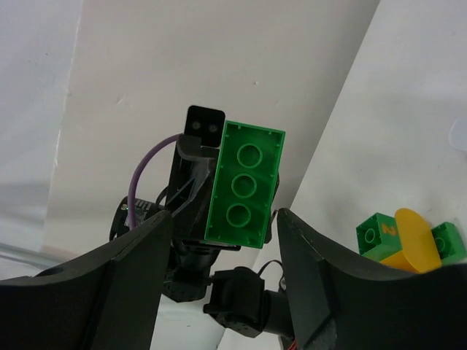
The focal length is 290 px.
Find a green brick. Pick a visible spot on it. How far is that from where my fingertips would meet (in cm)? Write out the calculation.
Where the fingertips would meet: at (224, 214), depth ~ 14.9 cm
Green brick: at (249, 160), depth ~ 13.8 cm
Forward = object depth - fingertip depth = 13.8 - 14.9 = -1.1 cm
Right of the fingertips ~ 1.2 cm
Down from the fingertips ~ -2.7 cm
Straight-line distance = sqrt(forward**2 + right**2 + down**2) = sqrt((-1.1)**2 + 1.2**2 + (-2.7)**2) = 3.2 cm
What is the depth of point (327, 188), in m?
0.519
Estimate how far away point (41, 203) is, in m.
0.740
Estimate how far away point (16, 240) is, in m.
0.767
